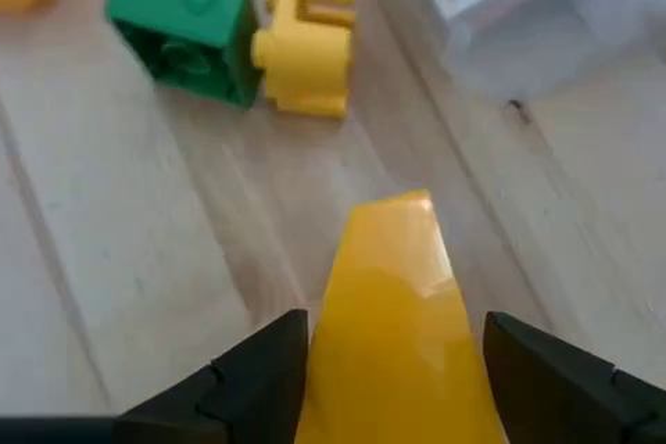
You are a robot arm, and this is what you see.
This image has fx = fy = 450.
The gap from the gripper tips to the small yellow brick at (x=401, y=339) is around 0.8 centimetres.
